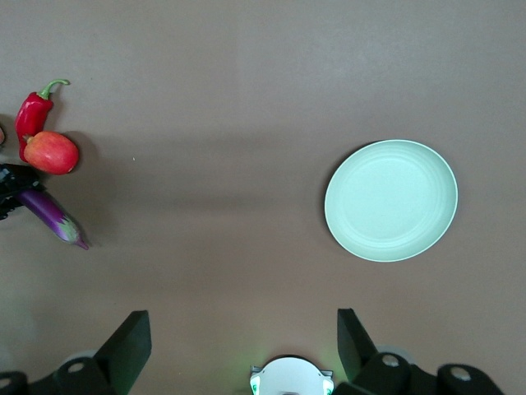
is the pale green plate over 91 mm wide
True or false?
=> True.
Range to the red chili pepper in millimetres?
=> 549 mm.
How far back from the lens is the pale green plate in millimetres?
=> 565 mm.
